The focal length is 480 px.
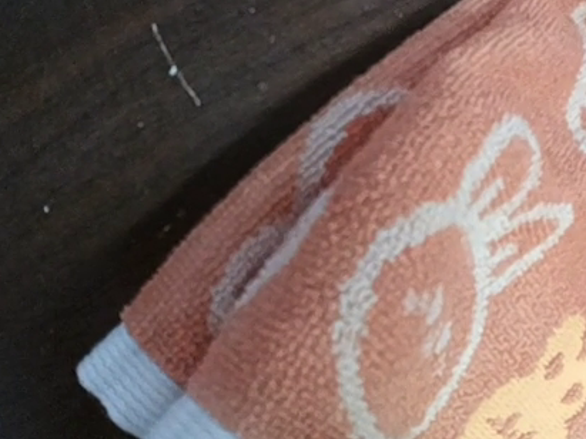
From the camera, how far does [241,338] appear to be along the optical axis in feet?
0.22

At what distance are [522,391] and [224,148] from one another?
0.290 ft

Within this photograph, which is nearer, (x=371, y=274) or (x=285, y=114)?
(x=371, y=274)

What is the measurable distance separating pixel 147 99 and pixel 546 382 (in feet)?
0.37

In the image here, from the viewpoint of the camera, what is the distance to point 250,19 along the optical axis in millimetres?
89

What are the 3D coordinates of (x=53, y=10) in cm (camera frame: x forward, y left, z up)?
(7.8, 4.6, 3.9)

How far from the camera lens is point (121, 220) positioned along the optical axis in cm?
8.6

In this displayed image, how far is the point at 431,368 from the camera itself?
0.256 feet

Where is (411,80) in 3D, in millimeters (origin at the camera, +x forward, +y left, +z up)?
(86, -22, 26)

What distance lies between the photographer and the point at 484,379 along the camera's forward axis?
96 millimetres

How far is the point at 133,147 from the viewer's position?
8.5 cm

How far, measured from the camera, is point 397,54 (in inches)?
3.68

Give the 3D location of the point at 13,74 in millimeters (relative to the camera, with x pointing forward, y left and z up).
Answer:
(77, 53, 27)

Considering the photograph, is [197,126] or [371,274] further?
[197,126]

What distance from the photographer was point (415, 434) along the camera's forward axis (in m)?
0.08

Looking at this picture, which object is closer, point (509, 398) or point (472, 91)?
point (472, 91)

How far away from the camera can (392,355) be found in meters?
0.07

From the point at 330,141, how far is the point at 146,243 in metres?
0.04

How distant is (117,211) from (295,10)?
2.06 inches

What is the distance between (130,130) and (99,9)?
24 mm

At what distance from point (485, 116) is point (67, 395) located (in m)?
0.10
